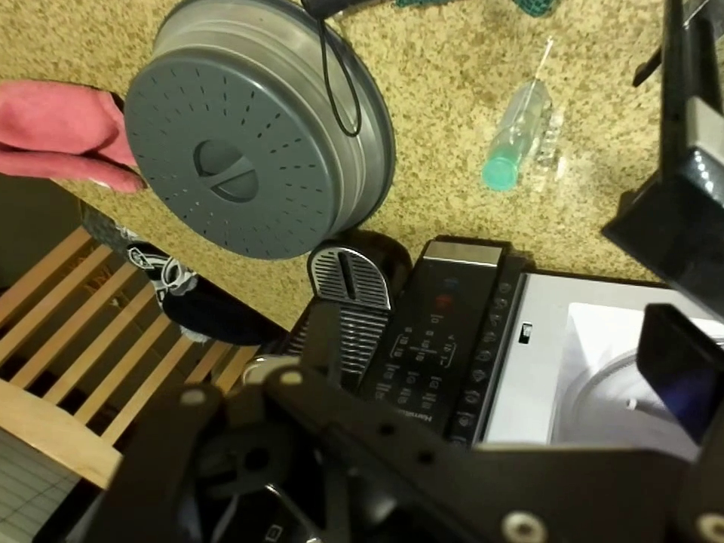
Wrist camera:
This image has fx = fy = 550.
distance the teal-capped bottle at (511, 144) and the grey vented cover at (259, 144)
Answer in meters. 0.211
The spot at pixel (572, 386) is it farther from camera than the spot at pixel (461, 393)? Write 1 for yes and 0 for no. 1
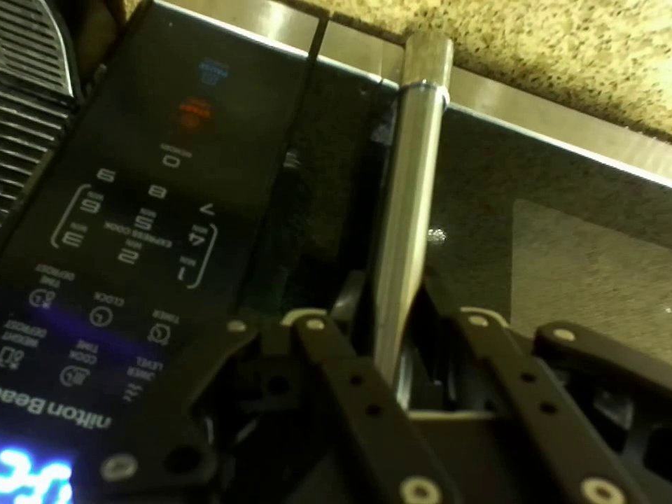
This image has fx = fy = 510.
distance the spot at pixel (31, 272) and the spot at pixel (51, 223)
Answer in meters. 0.018
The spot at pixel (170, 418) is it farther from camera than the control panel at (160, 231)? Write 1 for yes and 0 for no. 0
